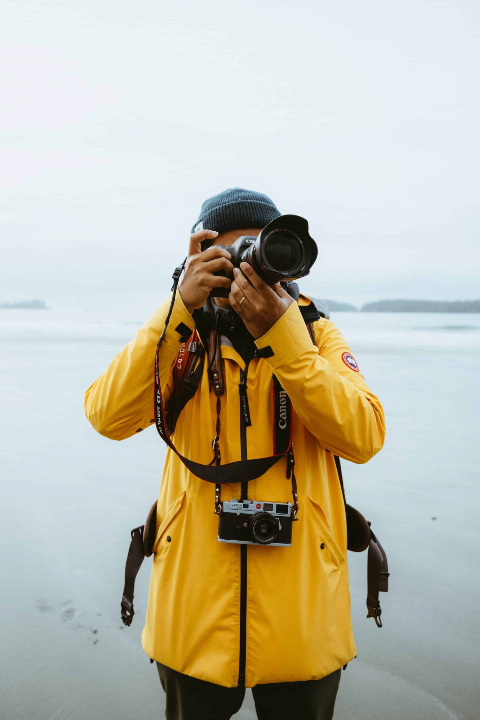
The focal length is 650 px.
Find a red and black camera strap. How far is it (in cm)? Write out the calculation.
Position in the image: (236, 467)
Endpoints: (158, 341), (264, 473)
Size in pixels = sqrt((264 - 158)**2 + (473 - 341)**2) = 169 px
Physical size ~ 31.6 cm
Distance = focal length * physical size / size in pixels = 650 * 31.6 / 169 = 121.5 cm
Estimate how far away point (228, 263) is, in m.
1.225
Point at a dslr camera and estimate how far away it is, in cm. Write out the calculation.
Position in the image: (273, 252)
Endpoints: (215, 274), (312, 238)
Size in pixels = sqrt((312 - 215)**2 + (274 - 238)**2) = 103 px
Physical size ~ 18.6 cm
Distance = focal length * physical size / size in pixels = 650 * 18.6 / 103 = 117.4 cm
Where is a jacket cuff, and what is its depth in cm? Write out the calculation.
Position in the image: (285, 339)
Endpoints: (268, 364), (301, 313)
Size in pixels = sqrt((301 - 268)**2 + (364 - 313)**2) = 61 px
Physical size ~ 11.0 cm
Distance = focal length * physical size / size in pixels = 650 * 11.0 / 61 = 117.2 cm
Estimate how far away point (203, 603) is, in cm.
121.2
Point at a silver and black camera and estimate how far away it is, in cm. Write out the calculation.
Position in the image: (255, 522)
Endpoints: (218, 521), (291, 524)
Size in pixels = sqrt((291 - 218)**2 + (524 - 521)**2) = 73 px
Physical size ~ 13.2 cm
Distance = focal length * physical size / size in pixels = 650 * 13.2 / 73 = 117.5 cm
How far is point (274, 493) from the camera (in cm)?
124.3
